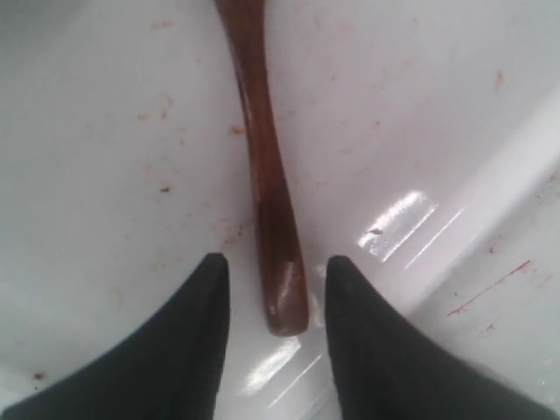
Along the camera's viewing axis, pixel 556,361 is 213 millimetres out.
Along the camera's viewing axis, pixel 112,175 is 125 millimetres out.
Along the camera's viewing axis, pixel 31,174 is 119 millimetres out.
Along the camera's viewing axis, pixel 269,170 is 134 millimetres out.
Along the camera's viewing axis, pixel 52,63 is 113 millimetres out.
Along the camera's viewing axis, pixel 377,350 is 75 millimetres out.
